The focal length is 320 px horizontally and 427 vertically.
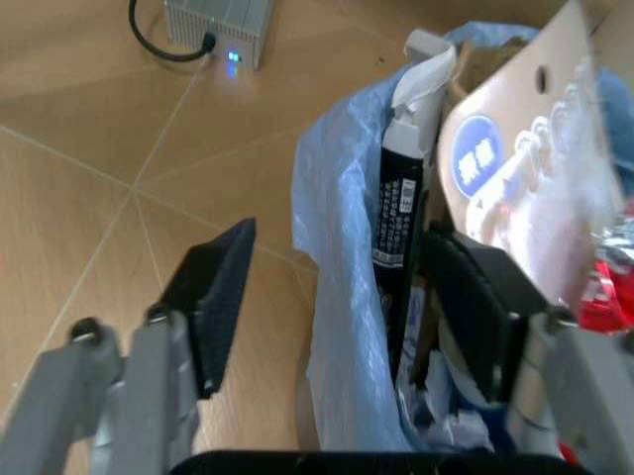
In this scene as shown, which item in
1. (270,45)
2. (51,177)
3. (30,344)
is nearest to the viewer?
(30,344)

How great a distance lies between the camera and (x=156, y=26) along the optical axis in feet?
1.57

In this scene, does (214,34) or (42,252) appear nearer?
(42,252)

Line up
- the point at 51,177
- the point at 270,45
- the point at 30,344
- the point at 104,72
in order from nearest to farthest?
the point at 30,344 < the point at 51,177 < the point at 104,72 < the point at 270,45

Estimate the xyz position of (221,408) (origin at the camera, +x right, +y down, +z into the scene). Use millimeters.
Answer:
(-96, 128, 324)

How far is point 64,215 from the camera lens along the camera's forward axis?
0.35m

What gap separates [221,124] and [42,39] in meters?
0.25

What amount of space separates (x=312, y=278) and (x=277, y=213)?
78mm

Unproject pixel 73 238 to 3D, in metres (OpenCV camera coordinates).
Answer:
(-0.262, -0.001, 0.344)

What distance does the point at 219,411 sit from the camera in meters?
0.32

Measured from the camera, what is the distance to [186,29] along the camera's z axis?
467 millimetres

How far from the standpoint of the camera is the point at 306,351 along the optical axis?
14.63 inches

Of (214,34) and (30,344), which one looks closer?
(30,344)

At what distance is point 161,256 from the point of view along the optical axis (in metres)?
0.36

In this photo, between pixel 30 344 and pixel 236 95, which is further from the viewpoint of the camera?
pixel 236 95

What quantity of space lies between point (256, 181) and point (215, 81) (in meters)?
0.14

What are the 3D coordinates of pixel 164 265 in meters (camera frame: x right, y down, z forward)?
(-0.169, 0.022, 0.359)

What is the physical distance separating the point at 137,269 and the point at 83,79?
223mm

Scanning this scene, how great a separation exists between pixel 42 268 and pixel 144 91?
0.687 feet

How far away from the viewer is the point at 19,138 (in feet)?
1.21

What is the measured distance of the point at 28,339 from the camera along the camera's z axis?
0.988ft

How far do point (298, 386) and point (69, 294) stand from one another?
0.807 ft

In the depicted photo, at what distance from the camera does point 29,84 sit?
397mm
